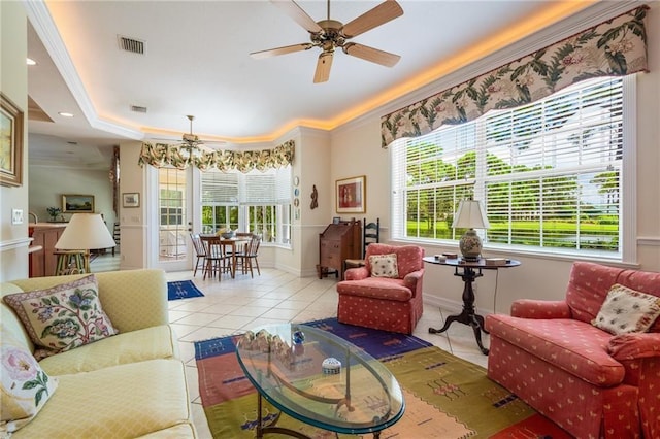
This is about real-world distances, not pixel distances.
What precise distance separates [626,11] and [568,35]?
1.21 feet

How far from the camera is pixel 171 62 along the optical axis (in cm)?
346

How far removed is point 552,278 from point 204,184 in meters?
6.44

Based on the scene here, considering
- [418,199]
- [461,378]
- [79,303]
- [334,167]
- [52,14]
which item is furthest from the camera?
[334,167]

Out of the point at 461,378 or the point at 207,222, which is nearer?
the point at 461,378

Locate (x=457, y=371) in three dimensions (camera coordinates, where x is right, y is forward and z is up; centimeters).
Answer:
(95, 234, -113)

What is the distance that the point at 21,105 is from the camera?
2.18 metres

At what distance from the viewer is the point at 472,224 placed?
2943mm

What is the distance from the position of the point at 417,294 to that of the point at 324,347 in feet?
5.18

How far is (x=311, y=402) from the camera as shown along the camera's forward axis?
1369 mm

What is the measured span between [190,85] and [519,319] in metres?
4.36

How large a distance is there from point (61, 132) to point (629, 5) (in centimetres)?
764

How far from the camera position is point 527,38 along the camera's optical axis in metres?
2.92

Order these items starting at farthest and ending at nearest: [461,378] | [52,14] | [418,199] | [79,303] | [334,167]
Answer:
[334,167] → [418,199] → [52,14] → [461,378] → [79,303]

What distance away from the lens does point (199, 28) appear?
9.36ft

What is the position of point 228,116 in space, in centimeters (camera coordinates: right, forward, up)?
(-173, 537, 175)

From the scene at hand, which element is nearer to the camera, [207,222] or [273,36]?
[273,36]

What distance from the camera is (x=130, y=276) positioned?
2.21 m

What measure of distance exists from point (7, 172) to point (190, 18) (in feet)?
5.93

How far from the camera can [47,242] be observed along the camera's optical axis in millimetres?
4816

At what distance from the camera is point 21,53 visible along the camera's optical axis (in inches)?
86.3

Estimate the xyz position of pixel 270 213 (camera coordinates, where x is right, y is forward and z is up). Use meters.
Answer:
(-1.34, 7.12, 0.13)

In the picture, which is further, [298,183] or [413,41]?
[298,183]
